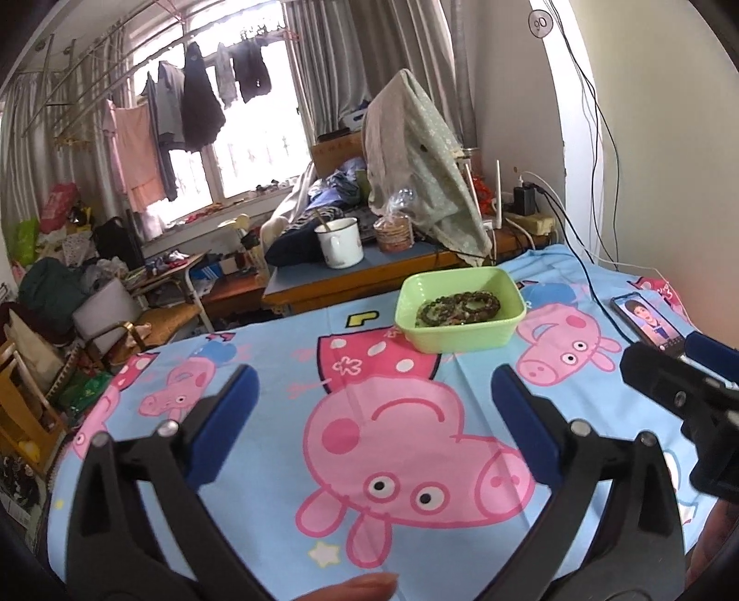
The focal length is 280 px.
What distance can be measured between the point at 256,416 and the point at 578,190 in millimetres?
752

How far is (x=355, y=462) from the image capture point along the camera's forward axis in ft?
0.806

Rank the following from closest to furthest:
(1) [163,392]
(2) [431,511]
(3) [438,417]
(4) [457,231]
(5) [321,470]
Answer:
(2) [431,511] < (5) [321,470] < (3) [438,417] < (1) [163,392] < (4) [457,231]

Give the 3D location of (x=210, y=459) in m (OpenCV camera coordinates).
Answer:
(-0.052, 0.053, 0.068)

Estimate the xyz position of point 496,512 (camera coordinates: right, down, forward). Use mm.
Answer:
(102, 184, 168)

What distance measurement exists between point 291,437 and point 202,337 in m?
0.366

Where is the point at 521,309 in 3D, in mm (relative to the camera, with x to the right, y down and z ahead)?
(189, 23, 330)

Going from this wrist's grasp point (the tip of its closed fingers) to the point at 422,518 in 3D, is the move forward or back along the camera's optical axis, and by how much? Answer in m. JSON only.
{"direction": "forward", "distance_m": 0.051}

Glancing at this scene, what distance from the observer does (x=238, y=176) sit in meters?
1.798

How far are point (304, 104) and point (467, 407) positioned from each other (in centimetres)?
185.2

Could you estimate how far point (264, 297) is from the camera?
22.46 inches

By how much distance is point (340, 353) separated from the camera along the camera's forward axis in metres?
0.411

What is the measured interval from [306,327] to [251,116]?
1.888 meters

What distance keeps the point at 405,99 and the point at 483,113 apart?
0.378m

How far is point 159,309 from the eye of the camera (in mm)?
1462

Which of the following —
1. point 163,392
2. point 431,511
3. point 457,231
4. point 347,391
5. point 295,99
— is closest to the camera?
point 431,511

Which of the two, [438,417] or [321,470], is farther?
[438,417]

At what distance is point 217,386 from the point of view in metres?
0.378

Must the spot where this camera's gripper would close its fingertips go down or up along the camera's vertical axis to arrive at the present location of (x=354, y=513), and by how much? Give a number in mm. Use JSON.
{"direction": "down", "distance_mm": 161}

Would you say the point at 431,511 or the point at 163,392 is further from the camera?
the point at 163,392

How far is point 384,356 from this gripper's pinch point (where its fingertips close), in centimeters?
26.0

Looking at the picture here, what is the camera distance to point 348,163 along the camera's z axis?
134.1 centimetres

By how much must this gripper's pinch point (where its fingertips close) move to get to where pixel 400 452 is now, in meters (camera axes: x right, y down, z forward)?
(0.026, 0.123, 0.117)

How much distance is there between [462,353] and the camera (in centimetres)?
35.6

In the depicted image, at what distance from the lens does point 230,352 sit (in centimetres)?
45.9

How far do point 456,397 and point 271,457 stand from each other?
21.6cm

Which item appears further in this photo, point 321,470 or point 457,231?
point 457,231
